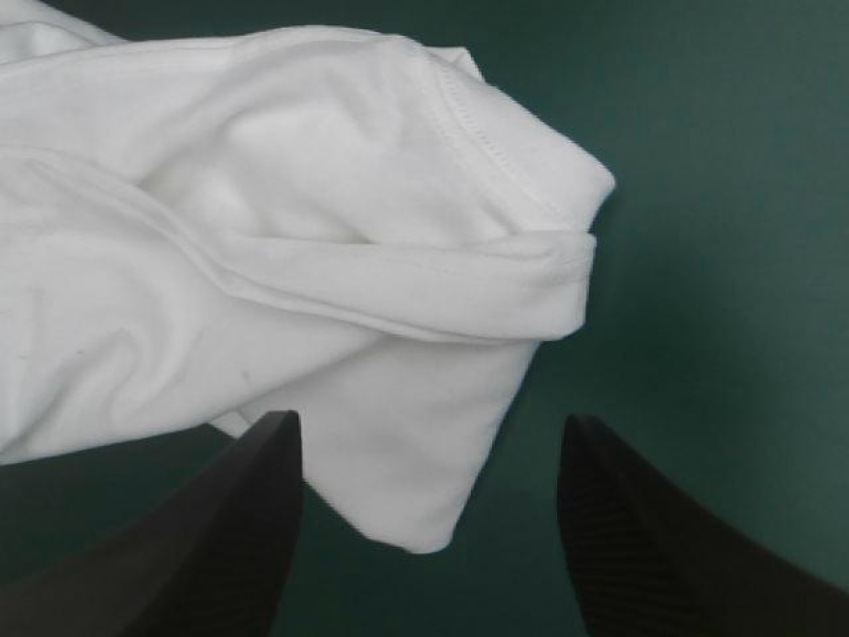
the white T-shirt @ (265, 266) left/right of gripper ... left
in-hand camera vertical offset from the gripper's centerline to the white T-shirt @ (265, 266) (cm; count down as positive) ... -0.8
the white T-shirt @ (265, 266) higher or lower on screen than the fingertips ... higher
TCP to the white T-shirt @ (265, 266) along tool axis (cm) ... 8.9
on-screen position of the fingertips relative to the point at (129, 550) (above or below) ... above
